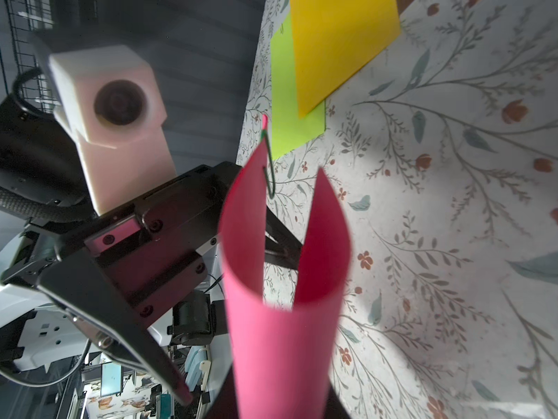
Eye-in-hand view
- Give me the range from the camera to the spot at 29,120. (in centimeters)
- Roughly 14.7 centimetres.
- What depth would a depth sensor at the camera report for the spot at 515,294, in centimeters?
- Roughly 12.7 centimetres.
- distance camera the spot at 522,15
(in centimeters)
- Roughly 12.6 centimetres.
- What's the range from the camera to the spot at 378,44, in centimeters?
- Roughly 21.1 centimetres.
- Distance from the spot at 515,294 to the spot at 168,188, in centimeters?
- Roughly 20.5 centimetres.
- From where the camera stands, is the spot at 168,188 or the spot at 216,119 closer?
- The spot at 168,188.
- Estimate the distance from the camera to the spot at 231,155. (in centimeters)
- Roughly 66.0 centimetres.
